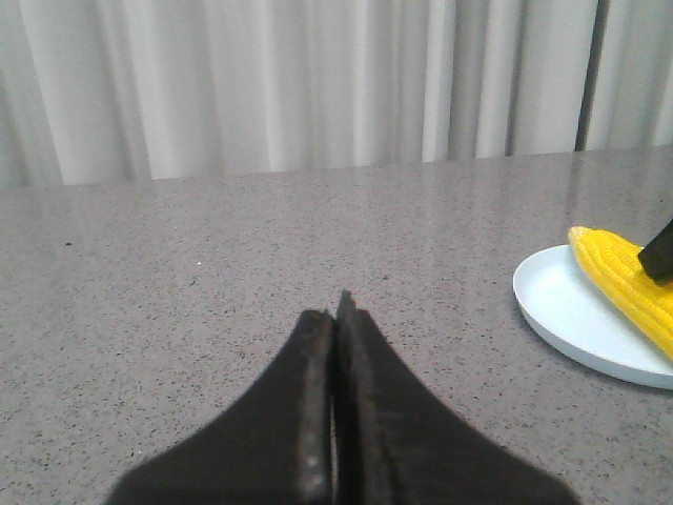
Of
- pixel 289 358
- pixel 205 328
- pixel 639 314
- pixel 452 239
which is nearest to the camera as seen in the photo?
pixel 289 358

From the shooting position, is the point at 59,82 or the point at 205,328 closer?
the point at 205,328

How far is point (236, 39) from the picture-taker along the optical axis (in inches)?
27.71

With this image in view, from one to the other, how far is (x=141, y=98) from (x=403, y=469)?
74.4 cm

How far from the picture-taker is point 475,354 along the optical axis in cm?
37.8

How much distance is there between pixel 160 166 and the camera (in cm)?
75.9

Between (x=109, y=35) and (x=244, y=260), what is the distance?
395 mm

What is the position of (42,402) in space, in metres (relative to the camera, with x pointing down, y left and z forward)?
(0.117, 0.199, 0.351)

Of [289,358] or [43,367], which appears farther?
[43,367]

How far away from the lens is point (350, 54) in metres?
0.73

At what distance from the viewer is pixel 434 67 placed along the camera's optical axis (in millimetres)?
741

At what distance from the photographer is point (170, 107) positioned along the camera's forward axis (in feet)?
2.37

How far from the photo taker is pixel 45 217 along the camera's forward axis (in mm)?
649

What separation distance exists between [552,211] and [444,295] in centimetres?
23.5

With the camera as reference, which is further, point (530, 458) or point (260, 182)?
point (260, 182)

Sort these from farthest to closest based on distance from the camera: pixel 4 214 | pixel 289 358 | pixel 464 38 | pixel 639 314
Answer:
pixel 464 38 → pixel 4 214 → pixel 639 314 → pixel 289 358

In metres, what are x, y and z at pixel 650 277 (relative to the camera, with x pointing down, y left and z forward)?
(0.034, -0.220, 0.366)

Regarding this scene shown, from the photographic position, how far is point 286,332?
1.349 feet

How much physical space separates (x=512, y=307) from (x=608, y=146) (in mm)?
530

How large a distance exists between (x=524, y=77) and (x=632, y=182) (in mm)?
224

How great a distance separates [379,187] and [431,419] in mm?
634

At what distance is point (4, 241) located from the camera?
1.930 feet

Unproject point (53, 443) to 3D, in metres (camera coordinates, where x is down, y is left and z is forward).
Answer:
(0.131, 0.174, 0.318)
